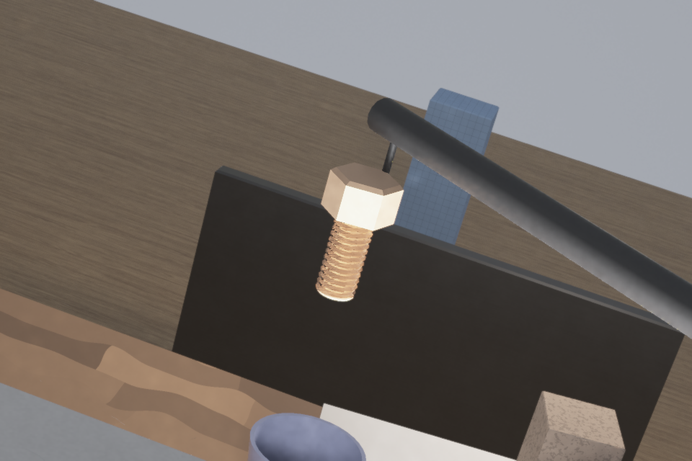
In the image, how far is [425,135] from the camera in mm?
353

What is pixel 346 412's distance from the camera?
3.604ft

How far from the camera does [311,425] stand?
3.017 ft

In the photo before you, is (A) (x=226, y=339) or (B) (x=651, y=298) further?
(A) (x=226, y=339)

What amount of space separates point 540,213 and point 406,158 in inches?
177.52

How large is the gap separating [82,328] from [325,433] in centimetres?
29.4

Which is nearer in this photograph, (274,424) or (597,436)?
(274,424)

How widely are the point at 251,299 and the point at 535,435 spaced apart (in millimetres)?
1383

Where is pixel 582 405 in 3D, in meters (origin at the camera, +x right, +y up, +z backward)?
(0.196, -0.145, -1.063)

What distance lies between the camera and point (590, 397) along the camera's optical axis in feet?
7.513

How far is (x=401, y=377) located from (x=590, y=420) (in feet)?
4.377

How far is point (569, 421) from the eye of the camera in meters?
1.031

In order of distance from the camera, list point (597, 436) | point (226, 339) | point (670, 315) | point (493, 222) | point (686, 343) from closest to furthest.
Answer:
point (670, 315)
point (597, 436)
point (226, 339)
point (686, 343)
point (493, 222)

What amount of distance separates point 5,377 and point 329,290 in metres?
0.695

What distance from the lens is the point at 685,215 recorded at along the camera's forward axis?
5.088 m

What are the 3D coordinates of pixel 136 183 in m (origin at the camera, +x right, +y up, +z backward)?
(-0.639, 0.144, -3.924)

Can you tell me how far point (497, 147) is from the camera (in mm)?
5264

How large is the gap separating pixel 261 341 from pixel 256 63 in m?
3.194

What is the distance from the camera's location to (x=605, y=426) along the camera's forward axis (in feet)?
3.411

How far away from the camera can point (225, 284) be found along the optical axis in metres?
2.396

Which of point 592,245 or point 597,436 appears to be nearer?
point 592,245

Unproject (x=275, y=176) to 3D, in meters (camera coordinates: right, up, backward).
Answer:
(-0.234, 0.179, -4.287)

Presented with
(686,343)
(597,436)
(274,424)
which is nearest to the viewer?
(274,424)
